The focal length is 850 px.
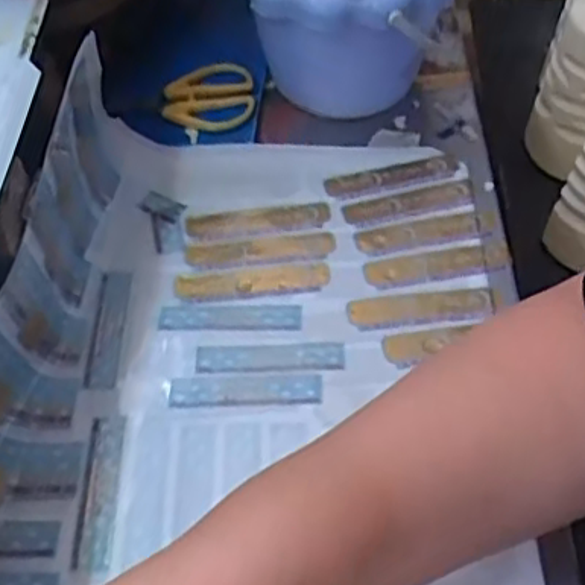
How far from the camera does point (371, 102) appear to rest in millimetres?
597

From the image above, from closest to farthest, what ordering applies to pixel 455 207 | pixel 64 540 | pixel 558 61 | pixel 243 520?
pixel 243 520 → pixel 64 540 → pixel 455 207 → pixel 558 61

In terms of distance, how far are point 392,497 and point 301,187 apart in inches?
12.34

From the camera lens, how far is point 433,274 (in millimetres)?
512

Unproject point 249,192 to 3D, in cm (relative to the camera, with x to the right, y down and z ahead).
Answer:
(-2.8, -6.6, 56.2)

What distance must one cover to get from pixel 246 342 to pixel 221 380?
0.029 metres

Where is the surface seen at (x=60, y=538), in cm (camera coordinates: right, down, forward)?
(-11.3, 12.0, 41.8)

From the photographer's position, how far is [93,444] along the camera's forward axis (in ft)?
1.475

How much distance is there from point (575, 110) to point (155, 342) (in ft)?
1.805

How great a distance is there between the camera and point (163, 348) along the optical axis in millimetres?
483

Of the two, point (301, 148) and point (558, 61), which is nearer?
point (301, 148)

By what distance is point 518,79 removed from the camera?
3.587 ft

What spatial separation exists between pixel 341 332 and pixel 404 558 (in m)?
0.205

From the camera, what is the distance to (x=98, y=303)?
0.506 metres

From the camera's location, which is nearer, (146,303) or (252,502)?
(252,502)

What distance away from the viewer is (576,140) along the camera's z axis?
2.871 feet

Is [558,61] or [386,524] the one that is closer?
[386,524]

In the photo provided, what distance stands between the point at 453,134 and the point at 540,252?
1.161ft

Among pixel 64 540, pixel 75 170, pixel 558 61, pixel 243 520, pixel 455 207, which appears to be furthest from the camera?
pixel 558 61

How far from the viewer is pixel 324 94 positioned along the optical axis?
585mm

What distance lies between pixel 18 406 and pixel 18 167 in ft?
0.415

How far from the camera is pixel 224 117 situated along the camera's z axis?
58.9 cm

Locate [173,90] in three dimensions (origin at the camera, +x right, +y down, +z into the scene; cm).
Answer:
(-8.3, -14.2, 60.0)
